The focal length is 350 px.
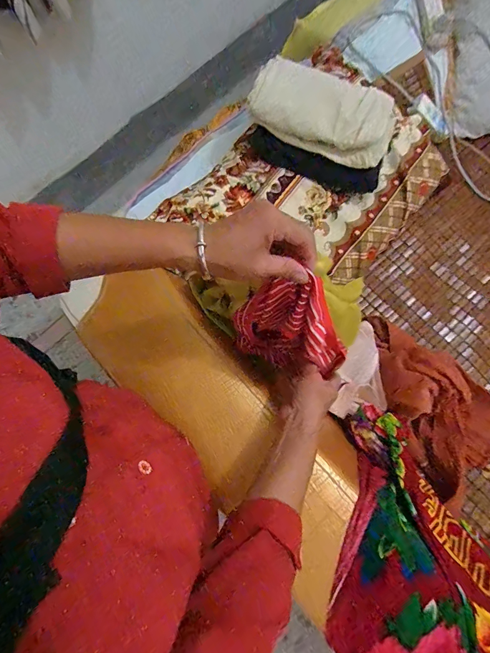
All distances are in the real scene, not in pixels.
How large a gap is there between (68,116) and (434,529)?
1.550 meters

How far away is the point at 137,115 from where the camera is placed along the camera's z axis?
55.57 inches

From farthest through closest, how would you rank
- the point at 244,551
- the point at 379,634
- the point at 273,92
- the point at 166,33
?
the point at 166,33, the point at 273,92, the point at 379,634, the point at 244,551

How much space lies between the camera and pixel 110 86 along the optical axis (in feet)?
4.123

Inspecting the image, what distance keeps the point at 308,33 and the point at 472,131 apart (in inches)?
21.92

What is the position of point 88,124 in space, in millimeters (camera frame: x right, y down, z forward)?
(-581, -752, 1317)

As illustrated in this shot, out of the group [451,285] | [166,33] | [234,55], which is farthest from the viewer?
[234,55]

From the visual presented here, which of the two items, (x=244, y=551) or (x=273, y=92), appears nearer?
(x=244, y=551)

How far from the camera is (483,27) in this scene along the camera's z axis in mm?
920

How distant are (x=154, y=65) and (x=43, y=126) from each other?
18.14 inches

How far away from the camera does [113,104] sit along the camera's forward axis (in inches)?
51.96

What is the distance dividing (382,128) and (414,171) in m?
0.168

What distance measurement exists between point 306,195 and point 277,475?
0.560 metres

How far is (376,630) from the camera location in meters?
0.434

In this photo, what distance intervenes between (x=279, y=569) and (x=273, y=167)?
2.220ft

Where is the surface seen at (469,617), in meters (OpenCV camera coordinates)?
(0.274, 0.357, 0.433)

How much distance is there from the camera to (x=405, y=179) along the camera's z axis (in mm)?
763

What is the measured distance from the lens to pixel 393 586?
44.8 centimetres

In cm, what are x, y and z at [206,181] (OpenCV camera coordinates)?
(-7.8, -29.4, 71.7)

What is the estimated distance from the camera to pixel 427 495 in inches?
24.24

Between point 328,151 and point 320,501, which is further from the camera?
point 328,151

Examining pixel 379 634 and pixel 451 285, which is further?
pixel 451 285

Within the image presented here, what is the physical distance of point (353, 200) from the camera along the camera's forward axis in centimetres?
74.4
